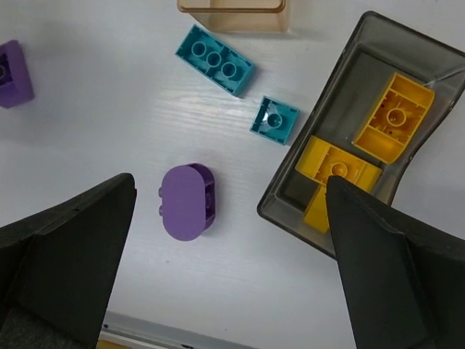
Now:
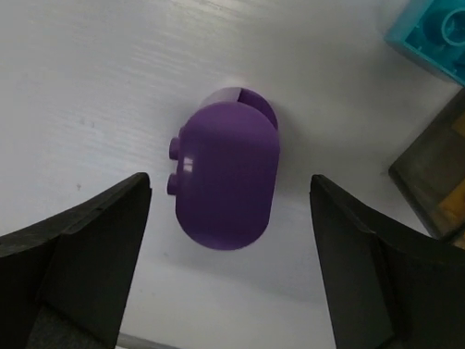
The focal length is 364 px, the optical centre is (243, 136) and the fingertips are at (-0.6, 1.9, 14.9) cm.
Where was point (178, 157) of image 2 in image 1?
[162, 196]
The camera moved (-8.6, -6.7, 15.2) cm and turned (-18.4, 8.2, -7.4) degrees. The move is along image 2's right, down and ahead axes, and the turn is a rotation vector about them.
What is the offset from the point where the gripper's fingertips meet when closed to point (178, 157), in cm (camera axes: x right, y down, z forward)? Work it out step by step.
Same point in image 1: (162, 196)
Lens distortion: small
Without the rotation = (162, 196) rotated by (18.4, -8.2, 7.4) degrees = (105, 63)
Disparity in y = 63 - 157 = -94 px
Pixels from centre = 63 - 136 = -73 px
Depth = (focal length * move down - pixels from centre * move ahead) / disparity = (364 * (-6.7) - (-73) * 15.2) / (-94) = (-2438.8 - (-1109.6)) / (-94) = -1329.2 / (-94) = 14.1 cm
Right of the camera = (x - centre x) * depth / focal length = (178 - 243) * 14.1 / 364 = -2.5 cm
Down from the camera = (y - centre y) * depth / focal length = (157 - 136) * 14.1 / 364 = 0.8 cm
Offset = (right, down, depth) - fingertips = (-2.5, 0.8, 14.1) - (-0.6, 1.9, 14.9) = (-1.9, -1.1, -0.8) cm
Between the fingers? maybe
